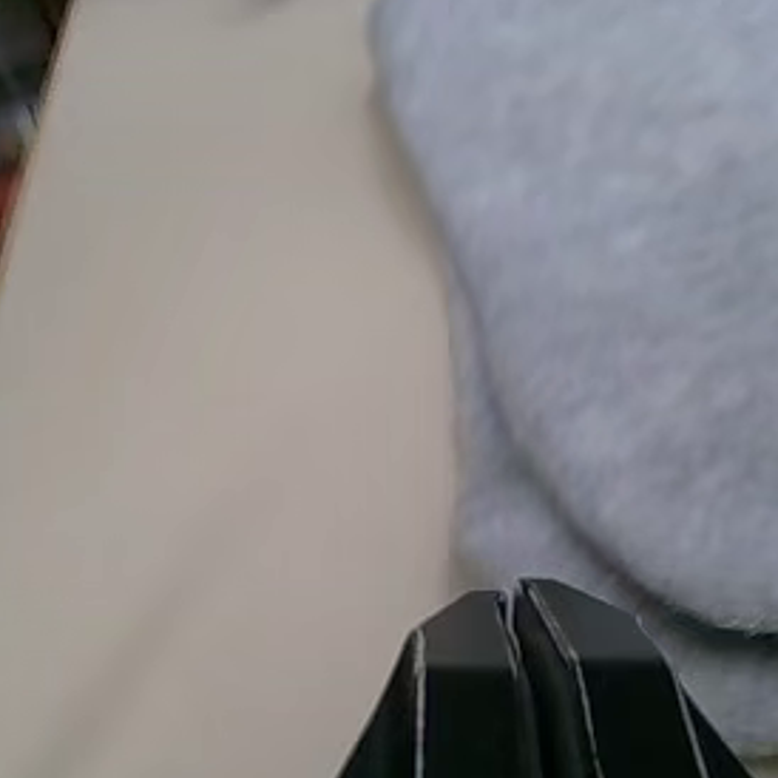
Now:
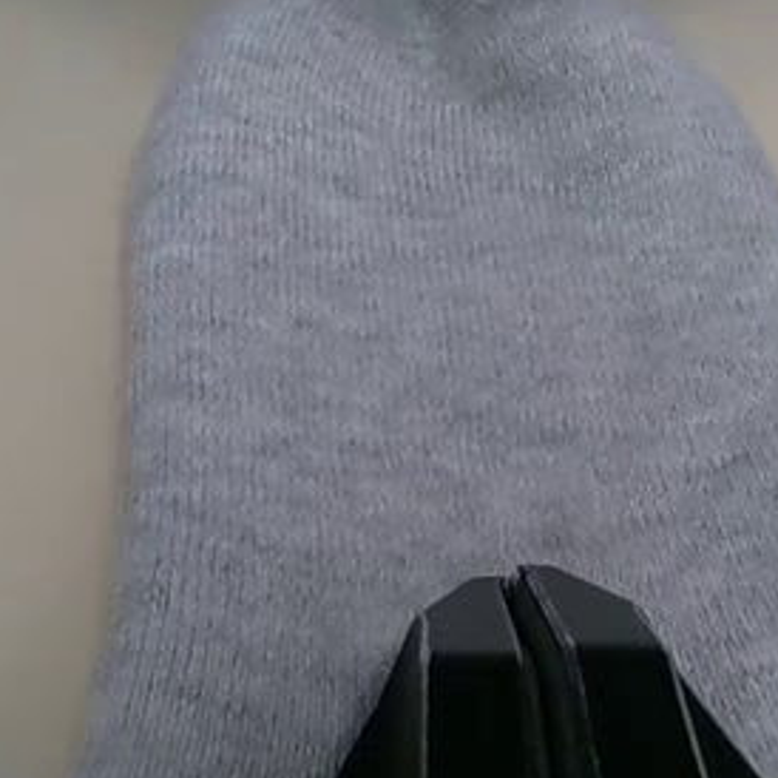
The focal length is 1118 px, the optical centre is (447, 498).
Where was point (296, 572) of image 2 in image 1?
[581, 301]
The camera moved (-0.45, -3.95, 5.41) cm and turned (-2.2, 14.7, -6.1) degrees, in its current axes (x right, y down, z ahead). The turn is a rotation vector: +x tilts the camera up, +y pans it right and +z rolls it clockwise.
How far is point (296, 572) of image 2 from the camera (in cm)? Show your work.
In image 1: (581, 301)
Lens distortion: small
Corrected for the turn = (581, 301) rotated by (2.2, -14.7, 6.1) degrees = (316, 256)
Disparity in y = 256 - 572 = -316 px
Pixels from centre = 256 - 498 = -242 px
Depth = (focal length × move down - pixels from centre × move ahead) / disparity = (1118 × (-3.95) - (-242) × 5.41) / (-316) = (-4416.1 - (-1309.22)) / (-316) = -3106.88 / (-316) = 9.8 cm
